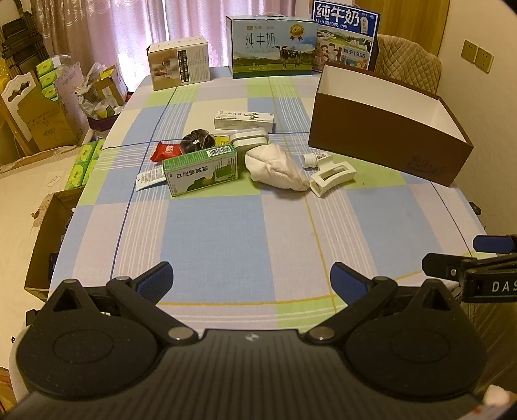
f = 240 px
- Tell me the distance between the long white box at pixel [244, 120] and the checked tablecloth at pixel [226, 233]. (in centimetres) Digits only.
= 26.3
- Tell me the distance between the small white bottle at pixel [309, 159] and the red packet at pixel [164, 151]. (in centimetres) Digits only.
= 26.6
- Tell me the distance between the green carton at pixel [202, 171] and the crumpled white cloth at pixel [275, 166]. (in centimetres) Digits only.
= 11.3
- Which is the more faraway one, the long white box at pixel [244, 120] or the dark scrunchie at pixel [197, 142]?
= long white box
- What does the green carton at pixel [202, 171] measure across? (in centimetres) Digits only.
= 5.9
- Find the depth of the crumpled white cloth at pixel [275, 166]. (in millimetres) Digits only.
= 337
